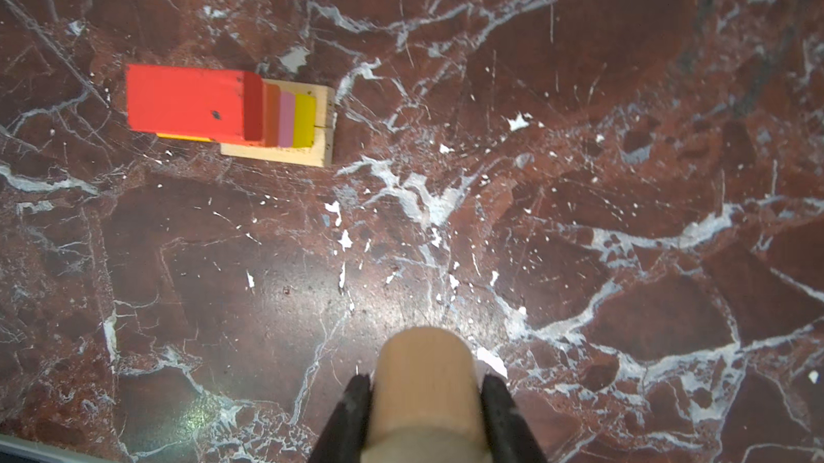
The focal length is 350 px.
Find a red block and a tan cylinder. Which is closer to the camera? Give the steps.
Red block: at (182, 101), depth ≈ 16.1 cm
Tan cylinder: at (425, 455), depth ≈ 7.5 cm
Compare the depths: 7.5 < 16.1
Closer: tan cylinder
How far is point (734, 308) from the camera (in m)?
0.225
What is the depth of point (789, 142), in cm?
20.9
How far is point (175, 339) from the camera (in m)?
0.285
